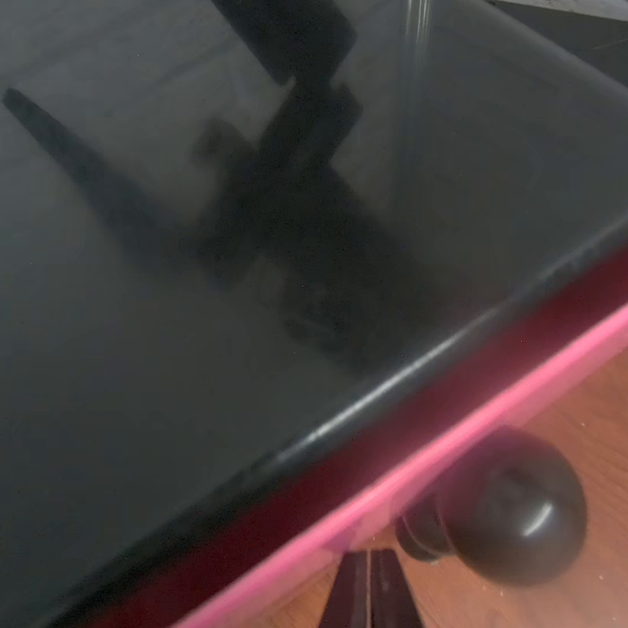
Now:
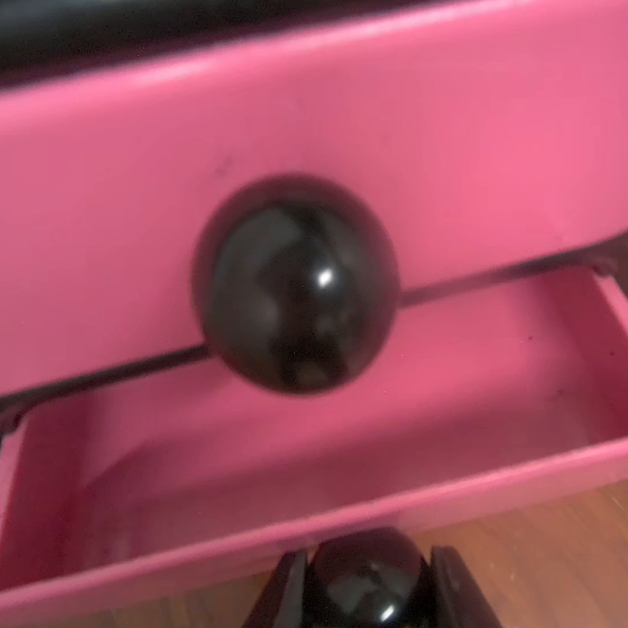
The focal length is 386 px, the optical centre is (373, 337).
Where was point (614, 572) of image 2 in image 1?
[578, 571]
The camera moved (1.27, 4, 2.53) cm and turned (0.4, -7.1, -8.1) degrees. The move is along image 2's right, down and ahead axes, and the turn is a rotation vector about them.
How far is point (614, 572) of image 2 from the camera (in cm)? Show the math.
In image 1: (578, 571)
Lens distortion: small, but non-square pixels can throw off triangulation
Depth ≈ 16.3 cm
